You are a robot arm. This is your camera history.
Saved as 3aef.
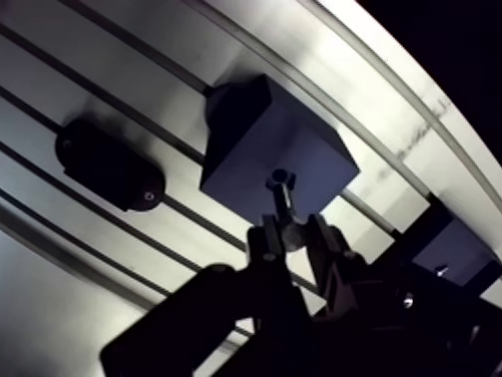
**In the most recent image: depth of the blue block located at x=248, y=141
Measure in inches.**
9.0

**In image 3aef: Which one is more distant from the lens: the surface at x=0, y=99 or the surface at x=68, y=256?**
surface at x=68, y=256

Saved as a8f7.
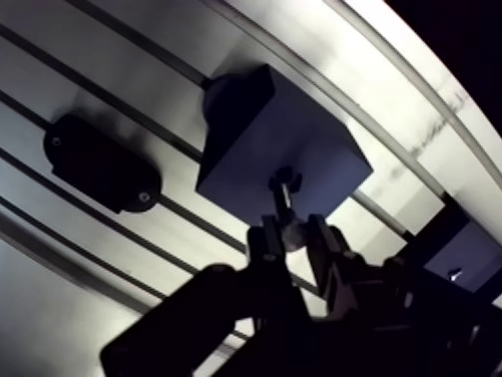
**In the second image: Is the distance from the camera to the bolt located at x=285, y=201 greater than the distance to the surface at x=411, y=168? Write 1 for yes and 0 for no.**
0

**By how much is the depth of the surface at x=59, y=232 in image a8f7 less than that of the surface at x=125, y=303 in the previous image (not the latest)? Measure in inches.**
2.3

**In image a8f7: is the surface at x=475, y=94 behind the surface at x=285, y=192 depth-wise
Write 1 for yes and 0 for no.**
1

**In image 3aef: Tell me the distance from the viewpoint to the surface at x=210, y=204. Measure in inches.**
13.1

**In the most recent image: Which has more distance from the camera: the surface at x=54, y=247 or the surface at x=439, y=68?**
surface at x=54, y=247

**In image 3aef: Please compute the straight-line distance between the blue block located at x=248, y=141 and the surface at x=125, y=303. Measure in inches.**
9.9

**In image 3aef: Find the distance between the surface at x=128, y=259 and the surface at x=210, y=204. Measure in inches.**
4.2

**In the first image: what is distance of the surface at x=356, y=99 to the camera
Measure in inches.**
11.3

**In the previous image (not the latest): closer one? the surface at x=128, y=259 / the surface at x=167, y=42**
surface at x=167, y=42

